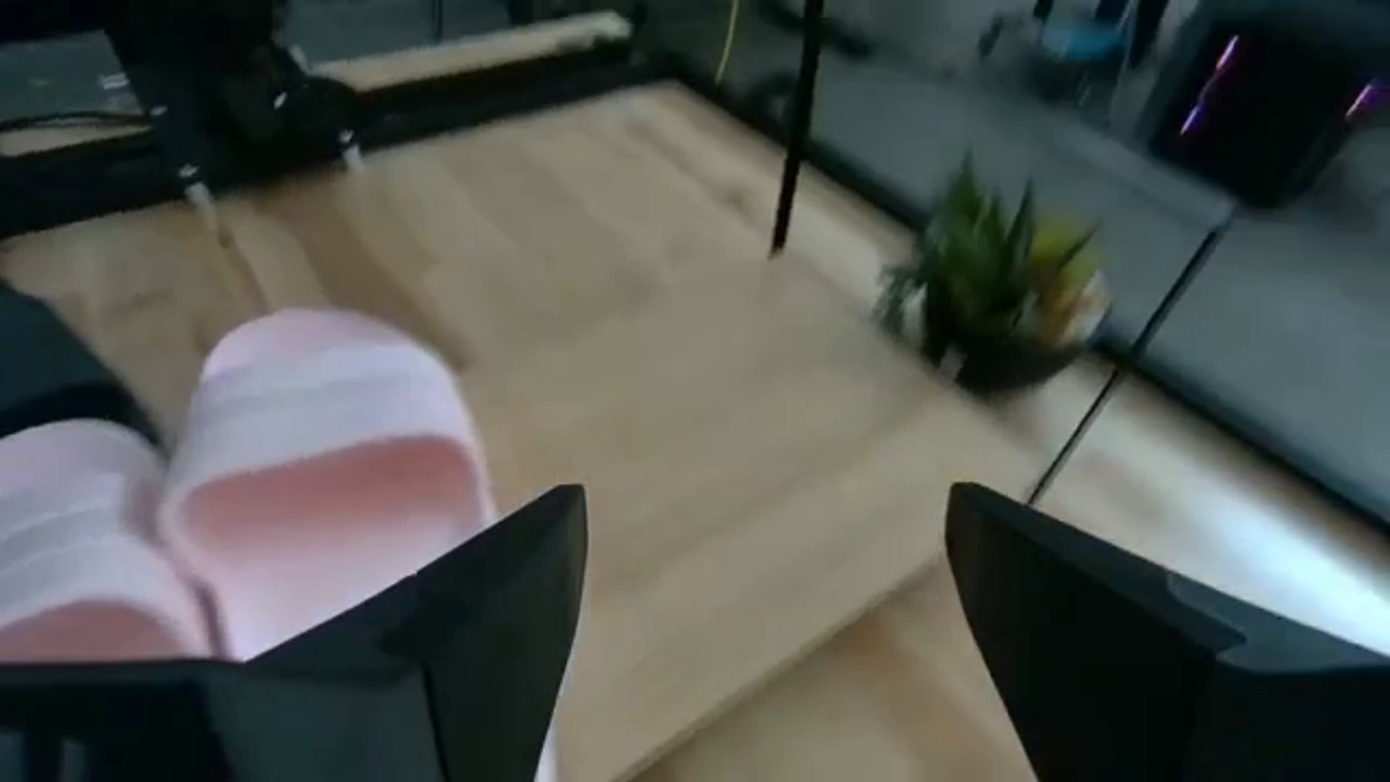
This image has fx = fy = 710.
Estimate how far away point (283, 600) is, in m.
0.22
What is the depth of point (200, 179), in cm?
49.3
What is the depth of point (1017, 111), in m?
2.89
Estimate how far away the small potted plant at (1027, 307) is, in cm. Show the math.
Actual size ≈ 10.9 cm
Edges: (924, 231), (1085, 349)
Apparent size = sqrt((1085 - 924)^2 + (349 - 231)^2) = 200 px
Distance from the camera = focal length * actual size / apparent size = 710 * 10.9 / 200 = 38.7 cm
